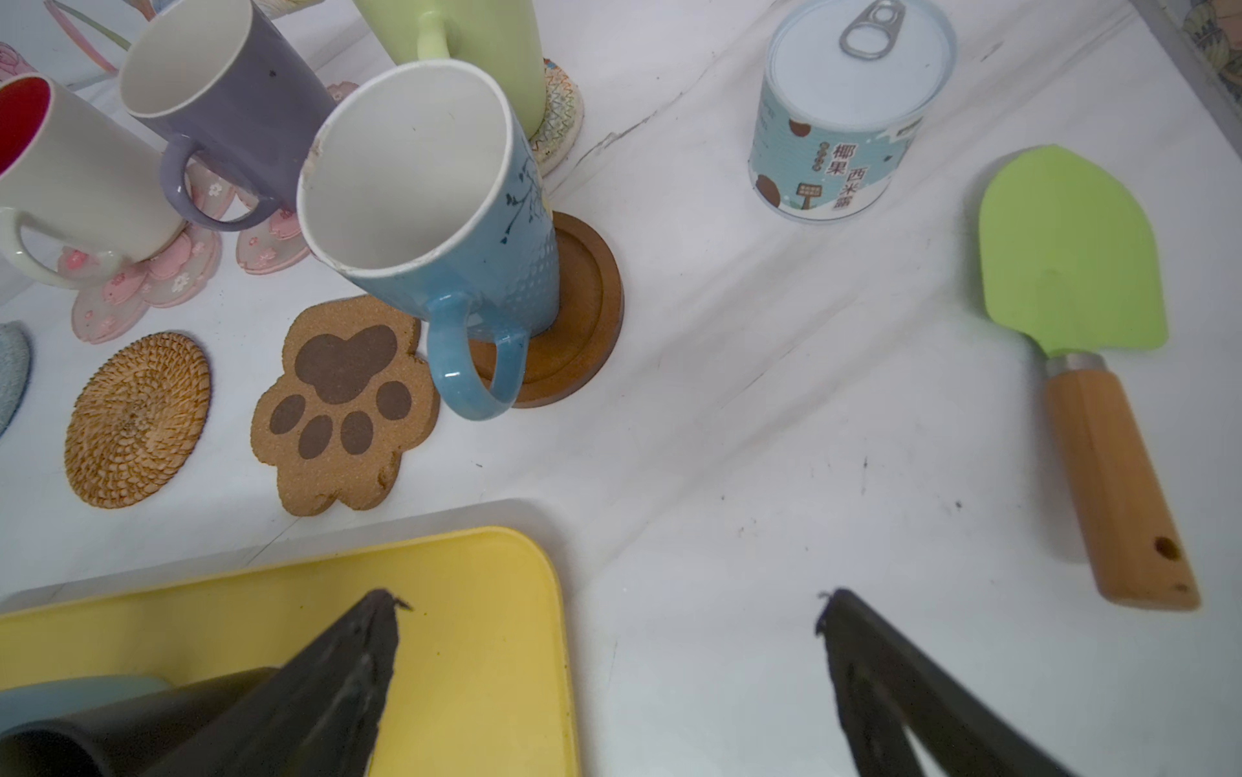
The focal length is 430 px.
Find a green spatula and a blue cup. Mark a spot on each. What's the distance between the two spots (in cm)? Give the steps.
Green spatula: pixel (1067, 244), depth ~ 20.0 cm
Blue cup: pixel (433, 187), depth ~ 19.5 cm
Difference in the image plane ~ 29.2 cm
Depth difference = 20.0 - 19.5 = 0.5 cm
Distance = sqrt(difference in the image plane**2 + depth difference**2) = sqrt(29.2**2 + 0.5**2) = 29.2 cm
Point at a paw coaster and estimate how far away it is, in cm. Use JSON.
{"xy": [351, 406], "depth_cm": 24.9}
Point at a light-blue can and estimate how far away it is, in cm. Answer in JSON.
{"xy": [860, 57], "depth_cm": 18.5}
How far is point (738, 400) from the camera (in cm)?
21.5
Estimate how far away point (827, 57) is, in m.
0.188
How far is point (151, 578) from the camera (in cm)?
25.0
